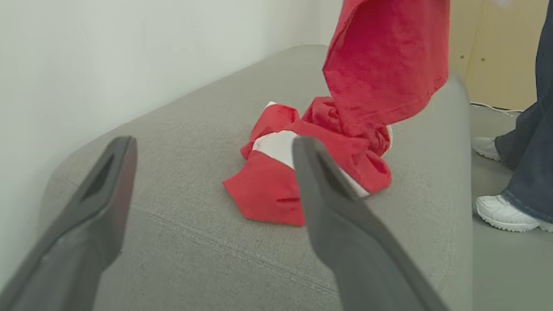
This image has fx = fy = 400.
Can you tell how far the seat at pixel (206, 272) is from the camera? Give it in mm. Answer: Approximately 428 millimeters
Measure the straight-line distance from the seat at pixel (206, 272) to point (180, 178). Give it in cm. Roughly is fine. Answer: Approximately 12 centimeters
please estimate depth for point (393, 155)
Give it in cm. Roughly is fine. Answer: Approximately 57 centimeters
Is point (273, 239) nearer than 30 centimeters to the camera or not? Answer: Nope
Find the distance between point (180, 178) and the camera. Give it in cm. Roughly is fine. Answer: Approximately 49 centimeters
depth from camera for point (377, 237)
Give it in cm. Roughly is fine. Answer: Approximately 8 centimeters
